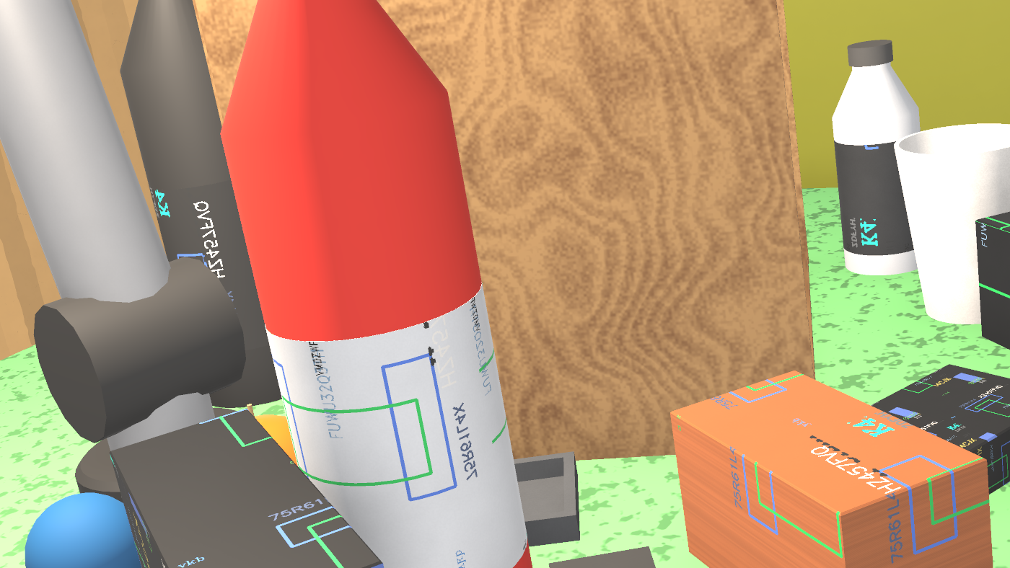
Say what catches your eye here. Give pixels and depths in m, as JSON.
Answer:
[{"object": "box", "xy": [824, 484], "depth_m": 0.475}]

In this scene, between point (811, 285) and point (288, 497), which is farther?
point (811, 285)

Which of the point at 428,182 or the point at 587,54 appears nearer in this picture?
the point at 428,182

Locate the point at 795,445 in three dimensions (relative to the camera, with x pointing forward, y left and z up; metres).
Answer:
(0.510, -0.117, -0.065)

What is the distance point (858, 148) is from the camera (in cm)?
88.1

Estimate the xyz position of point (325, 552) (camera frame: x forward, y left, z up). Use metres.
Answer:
(0.435, 0.062, -0.092)

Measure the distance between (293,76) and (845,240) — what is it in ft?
1.880

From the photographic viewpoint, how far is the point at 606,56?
622mm

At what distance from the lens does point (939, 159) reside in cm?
75.3

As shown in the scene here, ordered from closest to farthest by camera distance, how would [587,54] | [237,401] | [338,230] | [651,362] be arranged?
[338,230], [587,54], [651,362], [237,401]

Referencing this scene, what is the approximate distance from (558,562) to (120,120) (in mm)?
2948

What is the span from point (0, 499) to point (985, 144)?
2.157 feet

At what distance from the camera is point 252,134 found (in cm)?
45.3

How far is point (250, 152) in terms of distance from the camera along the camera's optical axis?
45.5 cm

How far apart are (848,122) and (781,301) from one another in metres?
0.283

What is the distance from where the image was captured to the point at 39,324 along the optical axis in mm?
692

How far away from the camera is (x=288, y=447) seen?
0.644 metres

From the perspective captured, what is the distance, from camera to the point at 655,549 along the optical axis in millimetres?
591
